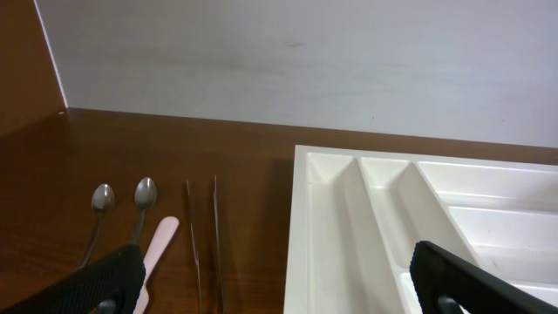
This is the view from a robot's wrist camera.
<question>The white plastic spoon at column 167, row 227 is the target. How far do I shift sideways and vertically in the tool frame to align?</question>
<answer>left 133 mm / down 148 mm</answer>
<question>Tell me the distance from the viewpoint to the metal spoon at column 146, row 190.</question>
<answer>372 mm</answer>
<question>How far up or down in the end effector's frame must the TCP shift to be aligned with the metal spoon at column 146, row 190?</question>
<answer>down 131 mm</answer>
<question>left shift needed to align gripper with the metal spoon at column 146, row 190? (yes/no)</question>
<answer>yes</answer>
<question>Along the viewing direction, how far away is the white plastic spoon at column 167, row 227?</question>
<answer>334 mm</answer>
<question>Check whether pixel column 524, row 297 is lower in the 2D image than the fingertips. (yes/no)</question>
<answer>yes</answer>
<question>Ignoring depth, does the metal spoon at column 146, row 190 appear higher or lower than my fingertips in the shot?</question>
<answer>higher</answer>
